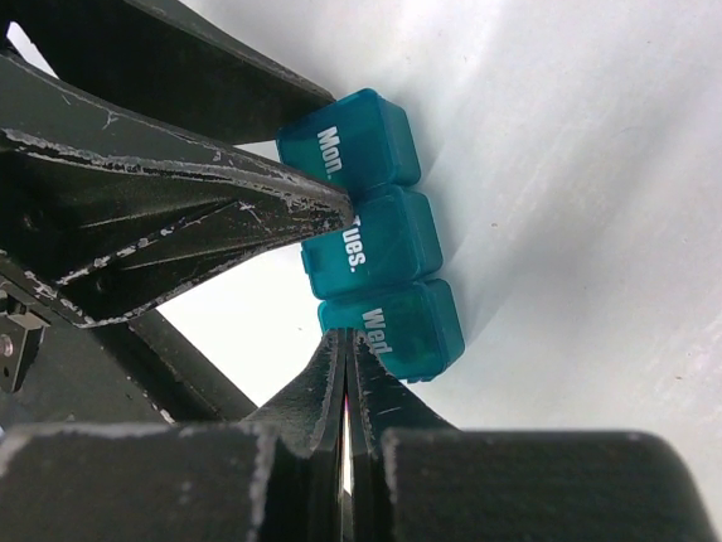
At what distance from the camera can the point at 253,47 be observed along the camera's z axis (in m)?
0.193

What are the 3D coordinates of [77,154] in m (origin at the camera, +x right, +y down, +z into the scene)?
(-0.053, -0.022, 0.091)

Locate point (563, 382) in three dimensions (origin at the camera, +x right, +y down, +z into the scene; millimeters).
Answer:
(61, 34, 148)

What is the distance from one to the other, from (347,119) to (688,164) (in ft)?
0.301

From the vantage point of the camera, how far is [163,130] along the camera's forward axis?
0.107 meters

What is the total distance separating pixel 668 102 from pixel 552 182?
0.110ft

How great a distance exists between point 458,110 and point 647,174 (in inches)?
2.25

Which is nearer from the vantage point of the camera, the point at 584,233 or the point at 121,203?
the point at 121,203

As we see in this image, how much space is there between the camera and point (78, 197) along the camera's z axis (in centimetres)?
11.4

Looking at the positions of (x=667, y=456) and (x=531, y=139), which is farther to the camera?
(x=531, y=139)

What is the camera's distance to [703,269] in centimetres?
12.8

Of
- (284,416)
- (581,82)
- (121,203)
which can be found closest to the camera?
(284,416)

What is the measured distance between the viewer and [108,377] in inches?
9.92

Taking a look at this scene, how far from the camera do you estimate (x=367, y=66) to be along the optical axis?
0.170m

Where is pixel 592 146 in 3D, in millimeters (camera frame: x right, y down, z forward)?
(64, -34, 138)

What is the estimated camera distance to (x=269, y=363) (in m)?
0.205

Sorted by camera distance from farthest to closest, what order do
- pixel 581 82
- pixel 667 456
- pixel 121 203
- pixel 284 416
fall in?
pixel 581 82, pixel 121 203, pixel 284 416, pixel 667 456

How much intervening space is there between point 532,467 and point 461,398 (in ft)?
0.449

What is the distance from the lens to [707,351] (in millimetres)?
129

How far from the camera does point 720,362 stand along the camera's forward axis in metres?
0.128

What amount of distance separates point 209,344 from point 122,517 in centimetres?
19.8

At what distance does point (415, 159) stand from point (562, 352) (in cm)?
7.4

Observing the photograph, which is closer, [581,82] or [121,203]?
[121,203]
